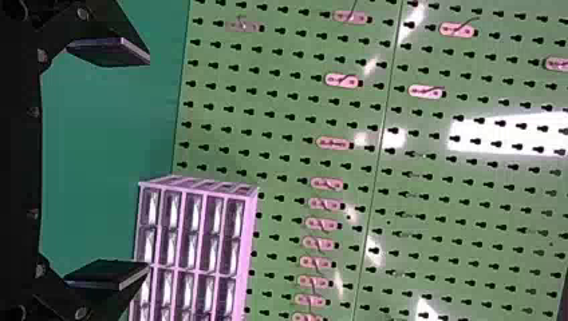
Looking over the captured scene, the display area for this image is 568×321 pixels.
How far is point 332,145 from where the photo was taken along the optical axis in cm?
69.4

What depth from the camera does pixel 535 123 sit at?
674 mm

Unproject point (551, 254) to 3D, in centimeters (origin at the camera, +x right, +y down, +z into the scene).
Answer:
(64.9, 22.4, 69.5)

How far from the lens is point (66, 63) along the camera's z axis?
349 millimetres

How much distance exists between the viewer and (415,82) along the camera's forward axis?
2.222ft

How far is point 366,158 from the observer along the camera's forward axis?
694mm

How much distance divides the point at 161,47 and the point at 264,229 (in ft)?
1.52

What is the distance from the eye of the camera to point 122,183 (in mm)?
504

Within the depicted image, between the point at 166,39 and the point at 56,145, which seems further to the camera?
the point at 166,39

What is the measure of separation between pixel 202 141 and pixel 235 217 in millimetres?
233

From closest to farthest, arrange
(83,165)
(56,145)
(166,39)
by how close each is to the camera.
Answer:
(56,145) < (83,165) < (166,39)

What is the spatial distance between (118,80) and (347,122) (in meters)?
0.48

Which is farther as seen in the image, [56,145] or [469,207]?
[469,207]

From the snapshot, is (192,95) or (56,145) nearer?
(56,145)

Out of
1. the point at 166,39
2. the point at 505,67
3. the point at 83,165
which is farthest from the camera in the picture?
the point at 505,67

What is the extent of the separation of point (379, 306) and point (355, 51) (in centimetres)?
62.8

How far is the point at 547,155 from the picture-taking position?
2.227ft

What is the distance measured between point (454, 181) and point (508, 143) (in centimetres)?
15.2

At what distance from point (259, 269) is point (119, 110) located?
48.1 centimetres

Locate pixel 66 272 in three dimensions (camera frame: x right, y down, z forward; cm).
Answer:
(-30.0, 15.2, 39.6)

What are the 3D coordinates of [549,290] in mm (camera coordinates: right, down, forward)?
(649, 313, 700)

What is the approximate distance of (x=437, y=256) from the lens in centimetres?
70.8

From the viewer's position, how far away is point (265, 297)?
28.53 inches
